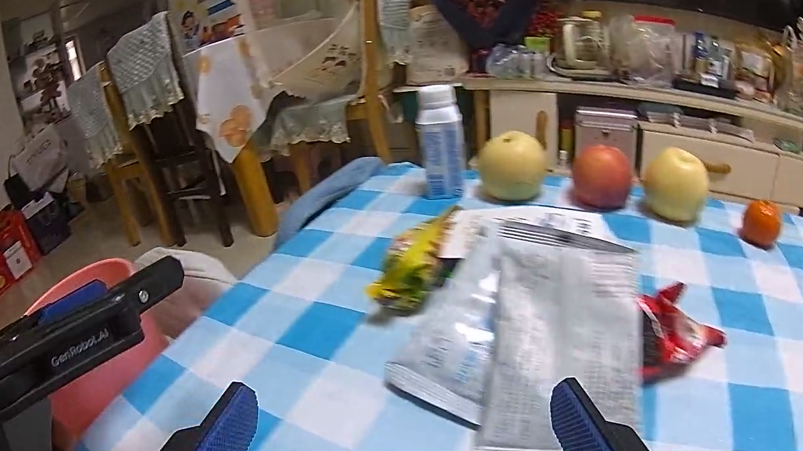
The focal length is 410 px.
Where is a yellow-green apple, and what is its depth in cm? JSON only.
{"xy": [513, 168], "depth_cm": 42.7}
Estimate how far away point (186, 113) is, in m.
1.195
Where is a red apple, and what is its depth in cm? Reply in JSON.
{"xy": [601, 177], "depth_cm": 39.2}
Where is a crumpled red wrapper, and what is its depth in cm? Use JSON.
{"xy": [677, 335], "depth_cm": 22.5}
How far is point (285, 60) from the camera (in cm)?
122.1
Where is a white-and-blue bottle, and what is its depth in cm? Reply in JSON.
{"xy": [441, 145], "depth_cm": 44.8}
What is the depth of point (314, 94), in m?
1.356
